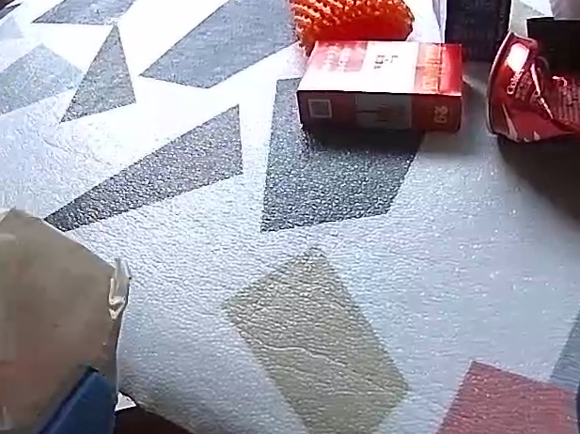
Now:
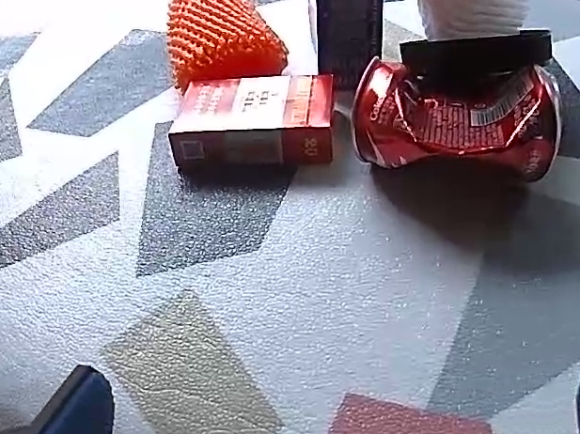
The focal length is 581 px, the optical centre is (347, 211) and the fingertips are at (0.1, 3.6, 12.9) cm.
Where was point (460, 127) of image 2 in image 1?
out of view
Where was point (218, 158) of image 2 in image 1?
[346, 119]
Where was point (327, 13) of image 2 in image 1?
out of view
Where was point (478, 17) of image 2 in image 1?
out of view
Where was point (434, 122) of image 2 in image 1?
[565, 101]
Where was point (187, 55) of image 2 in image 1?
[313, 14]
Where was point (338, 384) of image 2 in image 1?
[465, 353]
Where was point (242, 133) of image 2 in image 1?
[372, 96]
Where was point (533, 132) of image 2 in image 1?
out of view
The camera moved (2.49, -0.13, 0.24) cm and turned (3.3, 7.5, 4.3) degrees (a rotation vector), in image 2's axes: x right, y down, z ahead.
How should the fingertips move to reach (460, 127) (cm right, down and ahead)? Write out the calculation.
In image 1: out of view, so can't triangulate
Estimated depth ~ 27.4 cm
Right of the camera = (x - centre x) * depth / focal length = (460 - 347) * 27.4 / 581 = 5.3 cm
Down from the camera = (y - centre y) * depth / focal length = (127 - 211) * 27.4 / 581 = -4.0 cm
Offset = (right, down, depth) - fingertips = (5.3, -4.0, 27.4) - (0.1, 3.6, 12.9) = (5.2, -7.6, 14.5) cm
Between the fingers? no
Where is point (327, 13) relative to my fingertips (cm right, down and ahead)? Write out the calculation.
In image 1: out of view, so can't triangulate
Estimated depth ~ 32.6 cm
Right of the camera ~ -1.2 cm
Down from the camera ~ -11.6 cm
Offset = (right, down, depth) - fingertips = (-1.2, -11.6, 32.6) - (0.1, 3.6, 12.9) = (-1.3, -15.2, 19.7) cm
Between the fingers? no
